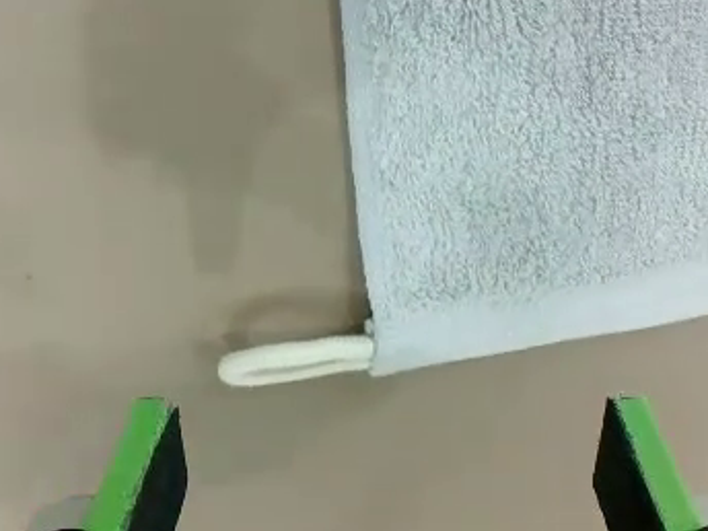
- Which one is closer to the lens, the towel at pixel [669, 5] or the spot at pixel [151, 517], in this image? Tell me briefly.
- The spot at pixel [151, 517], by the look of it.
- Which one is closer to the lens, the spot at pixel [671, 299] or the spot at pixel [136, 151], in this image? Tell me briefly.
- The spot at pixel [136, 151], by the look of it.
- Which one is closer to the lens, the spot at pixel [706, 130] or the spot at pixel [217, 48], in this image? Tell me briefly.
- The spot at pixel [217, 48], by the look of it.
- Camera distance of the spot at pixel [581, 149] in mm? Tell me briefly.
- 167 mm from the camera.
